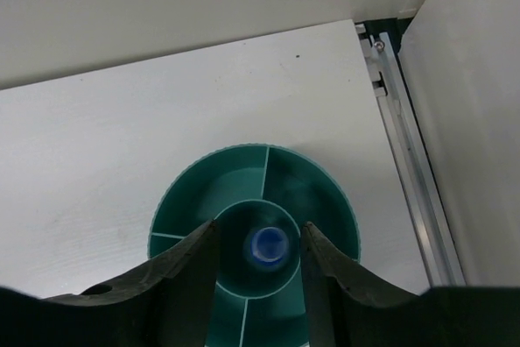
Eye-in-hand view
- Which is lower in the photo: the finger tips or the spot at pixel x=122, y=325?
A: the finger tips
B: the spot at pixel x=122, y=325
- B: the spot at pixel x=122, y=325
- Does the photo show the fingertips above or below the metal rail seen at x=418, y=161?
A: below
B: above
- A: below
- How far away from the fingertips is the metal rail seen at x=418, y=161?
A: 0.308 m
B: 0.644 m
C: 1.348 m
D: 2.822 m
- A: 0.308 m
